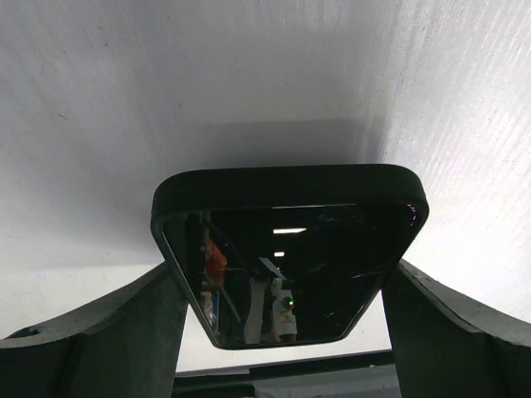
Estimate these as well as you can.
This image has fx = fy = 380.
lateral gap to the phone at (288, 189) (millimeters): right: 1
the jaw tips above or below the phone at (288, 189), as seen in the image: below
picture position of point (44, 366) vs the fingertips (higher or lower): lower
